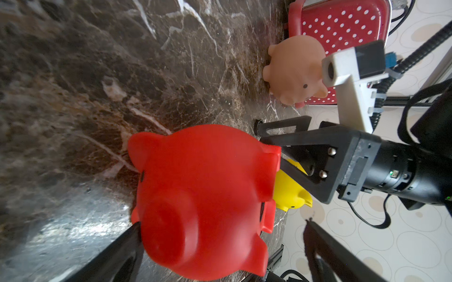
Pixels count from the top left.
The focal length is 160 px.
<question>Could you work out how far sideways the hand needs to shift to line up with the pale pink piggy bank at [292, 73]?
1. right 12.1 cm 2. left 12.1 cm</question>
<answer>1</answer>
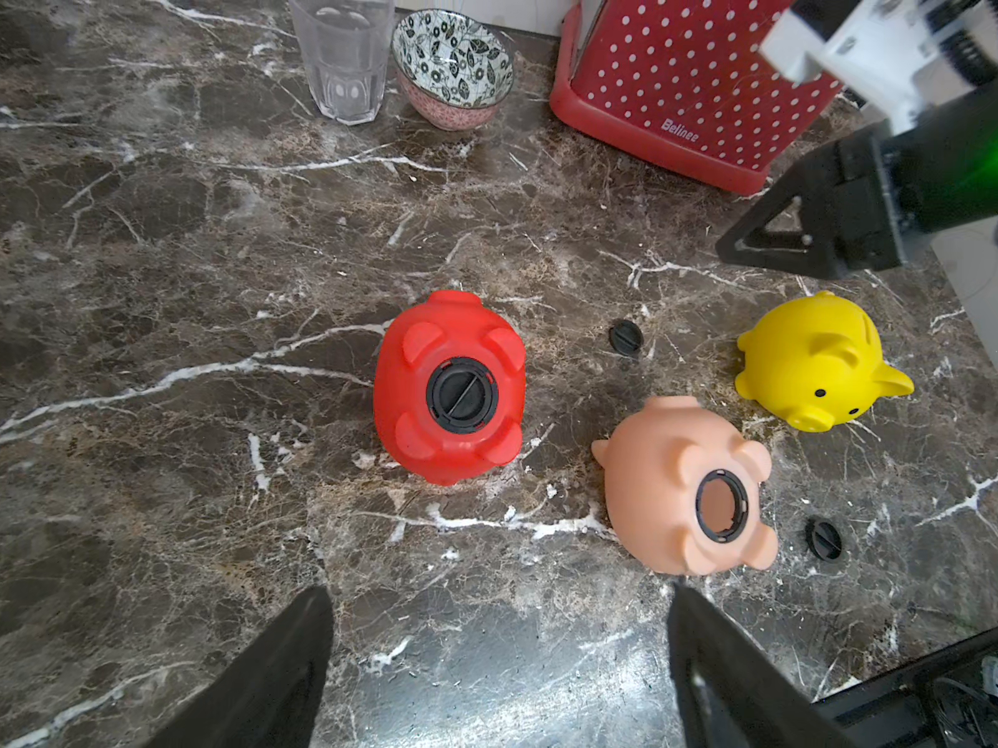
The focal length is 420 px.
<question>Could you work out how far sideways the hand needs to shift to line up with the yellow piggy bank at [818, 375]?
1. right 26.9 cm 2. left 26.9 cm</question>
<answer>1</answer>
